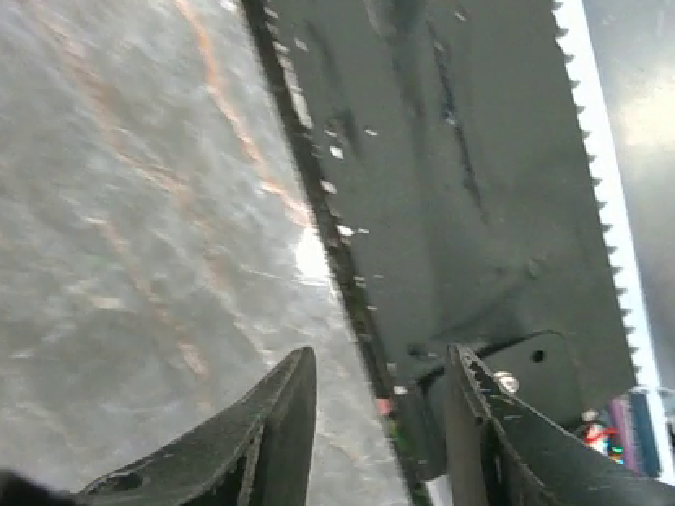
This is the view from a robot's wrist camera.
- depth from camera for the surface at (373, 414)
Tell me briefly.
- Around 280 millimetres.
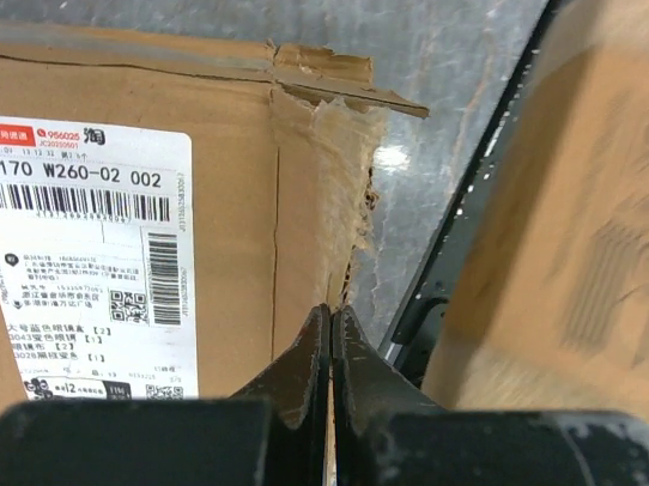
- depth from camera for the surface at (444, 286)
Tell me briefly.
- Around 373 millimetres.
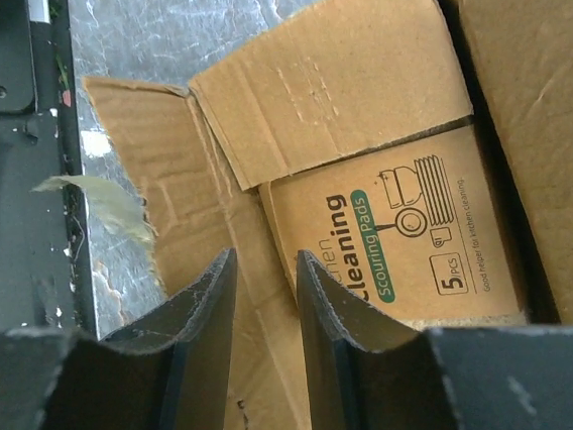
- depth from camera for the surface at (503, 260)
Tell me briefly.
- Around 143 millimetres.
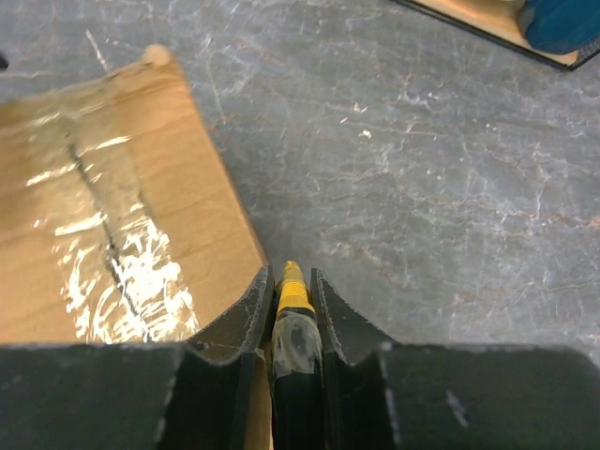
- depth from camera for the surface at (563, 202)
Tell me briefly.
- Around 334 millimetres.
